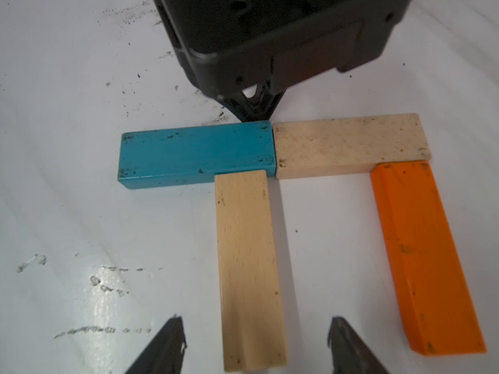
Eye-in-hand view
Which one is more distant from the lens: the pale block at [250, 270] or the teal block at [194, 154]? teal block
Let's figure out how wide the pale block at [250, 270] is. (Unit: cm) 3
